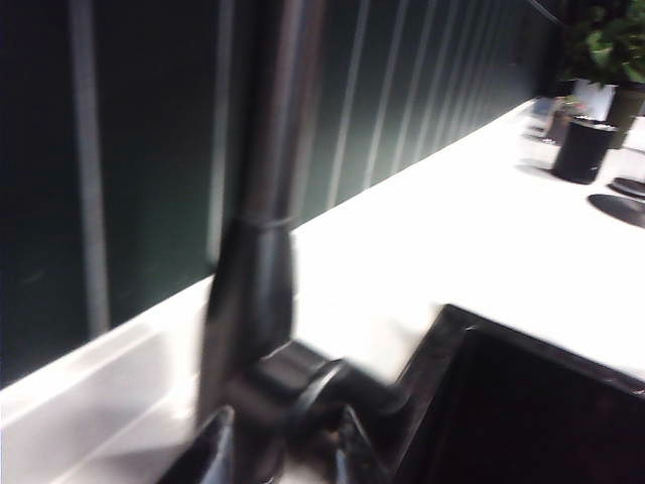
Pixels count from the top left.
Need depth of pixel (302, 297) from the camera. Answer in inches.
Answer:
15.3 inches, roughly.
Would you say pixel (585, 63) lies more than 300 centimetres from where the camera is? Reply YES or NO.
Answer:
NO
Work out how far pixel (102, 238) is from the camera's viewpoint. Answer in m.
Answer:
About 0.206 metres.
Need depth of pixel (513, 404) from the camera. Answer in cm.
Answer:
37.8 centimetres or so.
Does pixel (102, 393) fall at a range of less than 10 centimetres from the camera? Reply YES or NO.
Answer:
NO
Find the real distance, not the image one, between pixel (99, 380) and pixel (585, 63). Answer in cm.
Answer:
Close to 166.6 centimetres.
